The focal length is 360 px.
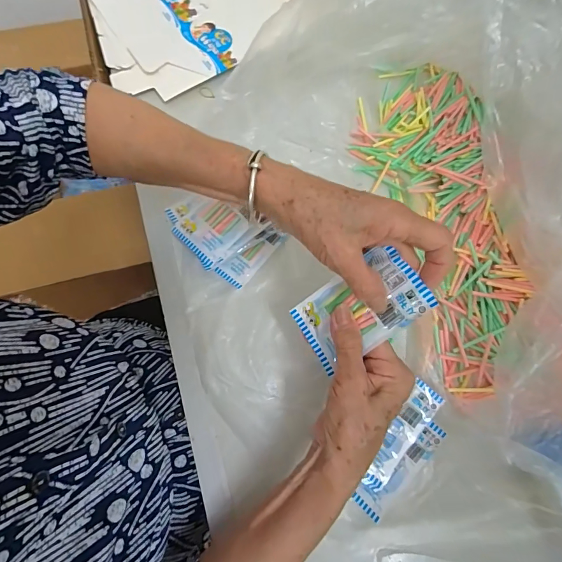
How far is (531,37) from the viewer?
0.950 ft

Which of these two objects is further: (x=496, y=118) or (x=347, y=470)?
(x=496, y=118)

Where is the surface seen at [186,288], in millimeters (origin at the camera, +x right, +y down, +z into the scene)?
(-103, 9, 387)

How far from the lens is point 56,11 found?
69.2 centimetres

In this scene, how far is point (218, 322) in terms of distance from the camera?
375 millimetres

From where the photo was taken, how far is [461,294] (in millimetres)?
389

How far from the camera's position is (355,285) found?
0.244 meters

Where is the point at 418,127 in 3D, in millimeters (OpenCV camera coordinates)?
(172, -192, 444)

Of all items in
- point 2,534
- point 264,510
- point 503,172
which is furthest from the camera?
point 503,172

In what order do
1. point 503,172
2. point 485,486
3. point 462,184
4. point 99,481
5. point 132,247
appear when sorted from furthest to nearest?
point 132,247 → point 462,184 → point 503,172 → point 485,486 → point 99,481

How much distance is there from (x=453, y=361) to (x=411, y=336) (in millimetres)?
49

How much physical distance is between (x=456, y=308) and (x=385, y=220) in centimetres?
20.2

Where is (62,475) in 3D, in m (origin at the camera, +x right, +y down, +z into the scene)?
(-0.129, 0.115, 0.211)

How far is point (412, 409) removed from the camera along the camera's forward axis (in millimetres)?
347

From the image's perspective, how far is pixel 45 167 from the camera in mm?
271

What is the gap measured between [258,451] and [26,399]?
199 millimetres

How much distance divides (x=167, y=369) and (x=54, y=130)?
9.88 inches

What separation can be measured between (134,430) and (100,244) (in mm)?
335

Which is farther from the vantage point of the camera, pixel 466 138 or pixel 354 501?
pixel 466 138

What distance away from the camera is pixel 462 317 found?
1.243ft

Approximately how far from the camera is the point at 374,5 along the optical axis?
0.389 meters

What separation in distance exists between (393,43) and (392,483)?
47.8cm
